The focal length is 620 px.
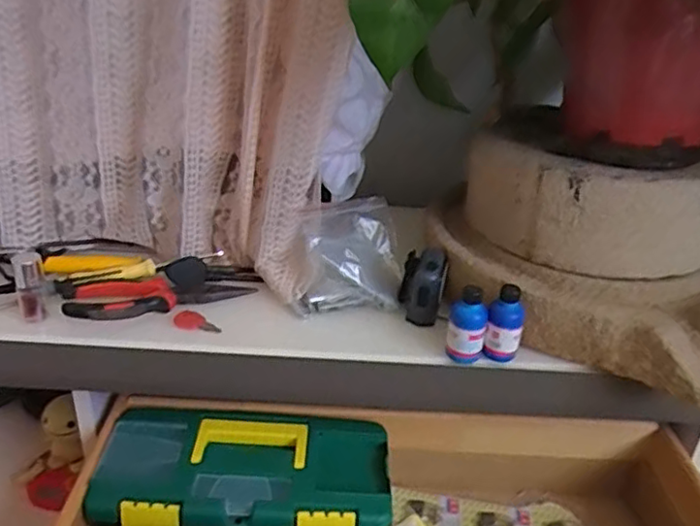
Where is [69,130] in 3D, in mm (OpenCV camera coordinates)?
(-243, -115, 534)

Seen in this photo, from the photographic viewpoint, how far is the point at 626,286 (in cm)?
49.3

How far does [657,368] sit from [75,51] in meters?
0.522

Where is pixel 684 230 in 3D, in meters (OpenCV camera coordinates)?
(0.254, -0.025, 0.466)

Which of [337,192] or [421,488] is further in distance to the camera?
[421,488]

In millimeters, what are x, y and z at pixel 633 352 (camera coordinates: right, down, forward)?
(213, 67, 462)

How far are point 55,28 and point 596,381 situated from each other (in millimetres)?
529

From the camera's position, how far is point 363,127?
0.540 metres

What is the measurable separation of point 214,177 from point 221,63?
101mm

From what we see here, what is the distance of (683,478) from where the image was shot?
1.845 feet

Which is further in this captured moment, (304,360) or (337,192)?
(337,192)

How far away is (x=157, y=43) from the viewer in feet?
1.659

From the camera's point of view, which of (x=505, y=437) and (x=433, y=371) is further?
(x=505, y=437)

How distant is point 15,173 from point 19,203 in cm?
2.7

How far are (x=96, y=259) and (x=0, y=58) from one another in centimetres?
18.3

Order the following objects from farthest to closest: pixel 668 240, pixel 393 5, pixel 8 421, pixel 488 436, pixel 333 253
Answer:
1. pixel 8 421
2. pixel 488 436
3. pixel 333 253
4. pixel 668 240
5. pixel 393 5

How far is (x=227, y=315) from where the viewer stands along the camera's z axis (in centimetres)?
52.7

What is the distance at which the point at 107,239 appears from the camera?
1.932ft

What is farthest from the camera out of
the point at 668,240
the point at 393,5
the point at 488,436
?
the point at 488,436

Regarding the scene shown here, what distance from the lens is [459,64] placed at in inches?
28.96

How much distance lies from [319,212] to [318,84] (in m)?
0.112

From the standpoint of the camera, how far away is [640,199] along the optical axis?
18.09 inches

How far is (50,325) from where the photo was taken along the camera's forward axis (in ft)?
1.603
